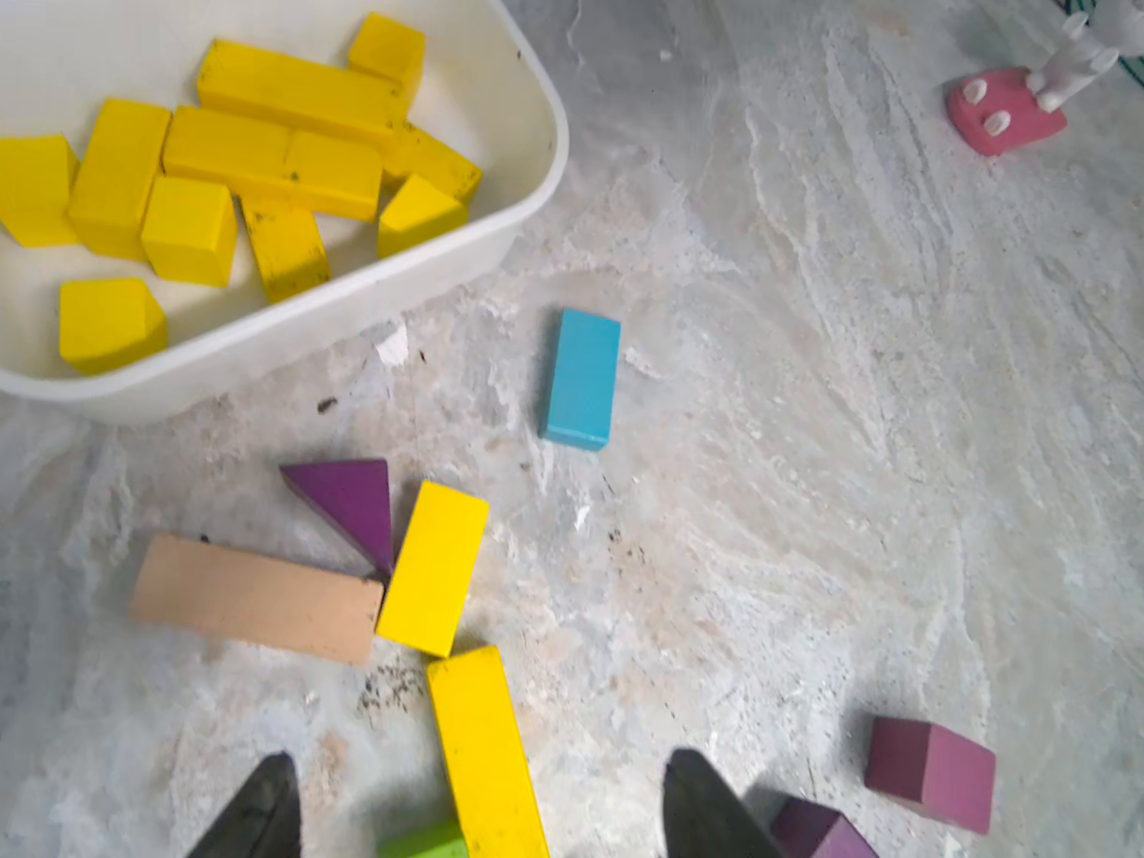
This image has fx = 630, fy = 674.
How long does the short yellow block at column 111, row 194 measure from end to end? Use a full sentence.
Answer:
In real life, the short yellow block at column 111, row 194 is about 63 mm long.
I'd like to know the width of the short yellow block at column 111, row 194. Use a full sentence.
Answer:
From the image, the width of the short yellow block at column 111, row 194 is estimated at 29 mm.
